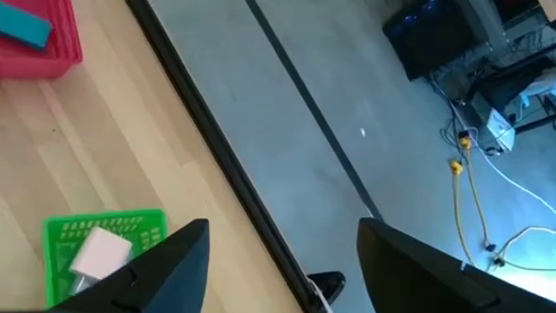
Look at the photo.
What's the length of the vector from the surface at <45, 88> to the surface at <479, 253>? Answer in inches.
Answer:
110.1 inches
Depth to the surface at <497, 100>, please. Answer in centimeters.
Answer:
307.5 centimeters
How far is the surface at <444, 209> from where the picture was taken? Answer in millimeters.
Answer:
2461 millimeters
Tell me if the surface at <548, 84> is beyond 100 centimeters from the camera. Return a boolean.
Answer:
True
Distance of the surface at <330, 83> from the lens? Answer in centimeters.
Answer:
218.0 centimeters
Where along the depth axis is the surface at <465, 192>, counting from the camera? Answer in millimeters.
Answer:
2692 millimeters
